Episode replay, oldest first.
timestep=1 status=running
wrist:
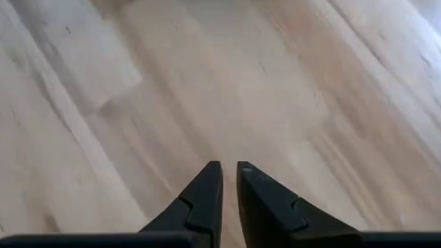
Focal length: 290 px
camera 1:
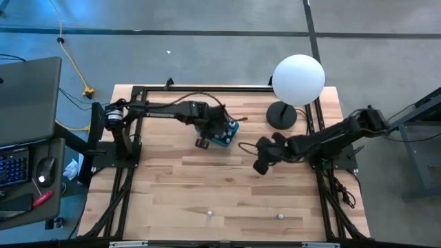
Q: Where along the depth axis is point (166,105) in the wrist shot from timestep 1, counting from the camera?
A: ~18.0 cm
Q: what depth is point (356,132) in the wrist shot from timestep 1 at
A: ~18.6 cm
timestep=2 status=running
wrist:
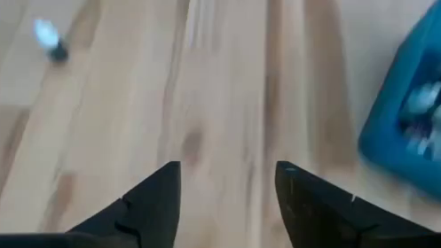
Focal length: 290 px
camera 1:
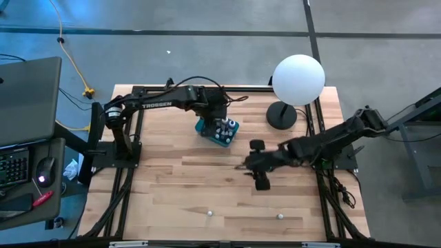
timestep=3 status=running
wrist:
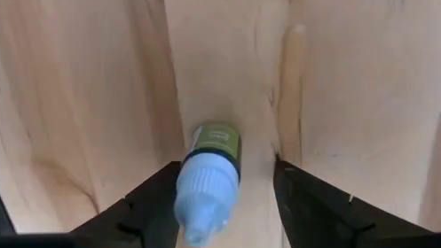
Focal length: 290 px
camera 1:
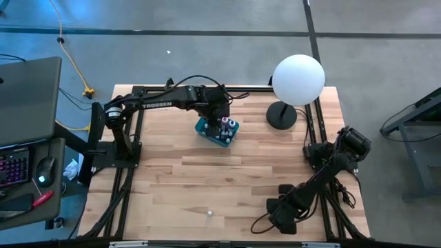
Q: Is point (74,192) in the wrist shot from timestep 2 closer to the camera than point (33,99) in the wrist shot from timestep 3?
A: no
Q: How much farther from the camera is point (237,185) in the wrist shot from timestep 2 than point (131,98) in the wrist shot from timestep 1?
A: 7.6 cm
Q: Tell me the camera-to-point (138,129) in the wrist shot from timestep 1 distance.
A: ~17.6 cm
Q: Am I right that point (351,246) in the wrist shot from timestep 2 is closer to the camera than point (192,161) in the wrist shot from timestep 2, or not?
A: yes
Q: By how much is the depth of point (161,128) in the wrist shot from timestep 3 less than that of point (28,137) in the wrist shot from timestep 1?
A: 5.7 cm
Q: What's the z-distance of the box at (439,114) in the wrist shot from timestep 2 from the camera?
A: ~28.2 cm
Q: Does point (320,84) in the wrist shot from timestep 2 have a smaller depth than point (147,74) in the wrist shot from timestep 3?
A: no
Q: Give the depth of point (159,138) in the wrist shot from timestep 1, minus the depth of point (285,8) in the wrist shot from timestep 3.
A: 8.4 cm
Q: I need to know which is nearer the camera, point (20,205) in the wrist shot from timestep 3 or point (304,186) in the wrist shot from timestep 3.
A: point (304,186) in the wrist shot from timestep 3
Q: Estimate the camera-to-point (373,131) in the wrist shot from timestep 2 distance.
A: ~24.7 cm
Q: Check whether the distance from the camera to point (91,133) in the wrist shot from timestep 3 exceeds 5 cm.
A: yes
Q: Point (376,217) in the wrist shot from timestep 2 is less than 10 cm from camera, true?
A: yes
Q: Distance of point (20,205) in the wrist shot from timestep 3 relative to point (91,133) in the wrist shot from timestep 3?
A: ~6.3 cm
